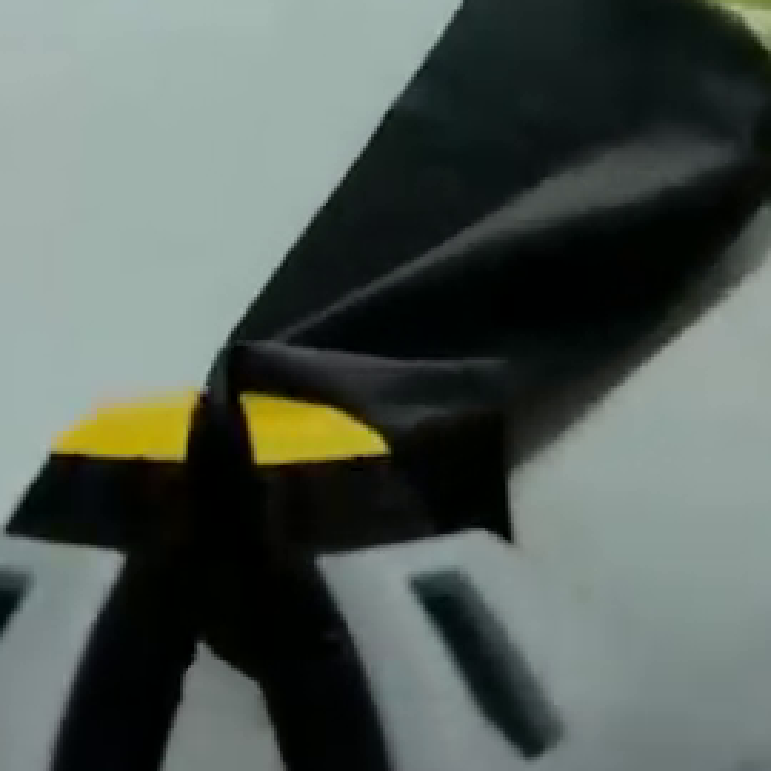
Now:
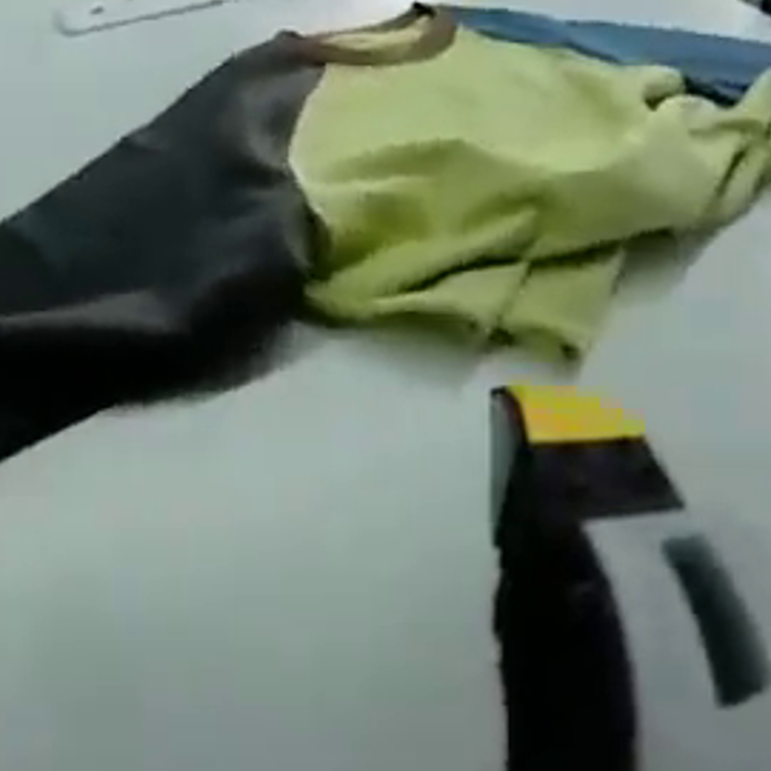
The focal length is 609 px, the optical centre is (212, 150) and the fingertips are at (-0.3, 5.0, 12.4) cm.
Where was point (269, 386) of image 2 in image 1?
[764, 276]
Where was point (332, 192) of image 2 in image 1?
[757, 23]
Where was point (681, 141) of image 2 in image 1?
out of view
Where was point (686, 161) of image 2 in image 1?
out of view
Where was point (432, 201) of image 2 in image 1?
out of view
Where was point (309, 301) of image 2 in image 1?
out of view
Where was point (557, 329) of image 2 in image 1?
out of view
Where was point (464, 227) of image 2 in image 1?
out of view
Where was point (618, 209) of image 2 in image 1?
out of view
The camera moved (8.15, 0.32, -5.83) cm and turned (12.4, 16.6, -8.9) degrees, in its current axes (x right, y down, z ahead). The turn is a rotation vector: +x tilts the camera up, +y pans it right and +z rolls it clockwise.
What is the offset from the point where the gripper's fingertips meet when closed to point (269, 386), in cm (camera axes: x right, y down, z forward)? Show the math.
Match in image 1: (764, 276)
Lens distortion: too large to triangulate
Estimated depth ≈ 18.9 cm
Right of the camera ≈ 1.9 cm
Down from the camera ≈ 7.8 cm
From the fingertips = (right, down, depth) - fingertips = (1.9, 7.8, 18.9) - (-0.3, 5.0, 12.4) = (2.2, 2.8, 6.5) cm
Between the fingers? no
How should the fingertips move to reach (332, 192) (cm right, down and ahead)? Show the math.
Match in image 1: (757, 23)
Lens distortion: too large to triangulate
Estimated depth ≈ 24.7 cm
Right of the camera = (x - centre x) · depth / focal length = (332 - 212) · 24.7 / 609 = 4.9 cm
Down from the camera = (y - centre y) · depth / focal length = (192 - 150) · 24.7 / 609 = 1.7 cm
From the fingertips = (right, down, depth) - fingertips = (4.9, 1.7, 24.7) - (-0.3, 5.0, 12.4) = (5.2, -3.3, 12.3) cm
Between the fingers? no
